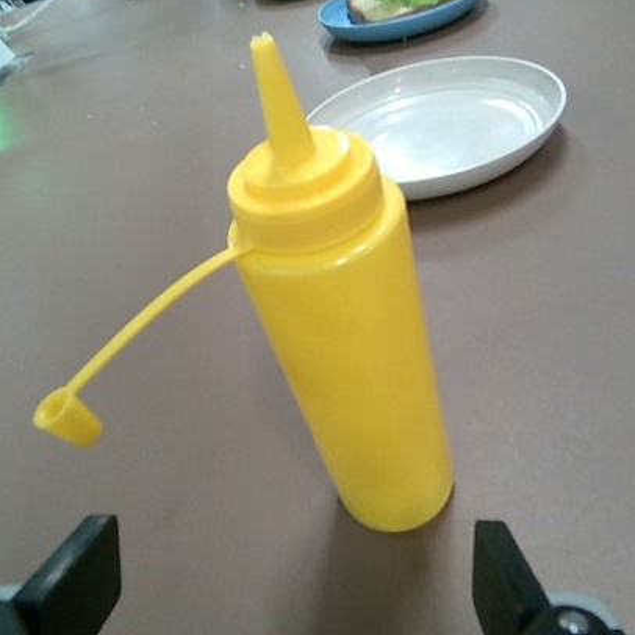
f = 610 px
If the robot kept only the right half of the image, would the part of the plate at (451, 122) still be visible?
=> yes
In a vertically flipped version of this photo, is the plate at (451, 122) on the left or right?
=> right
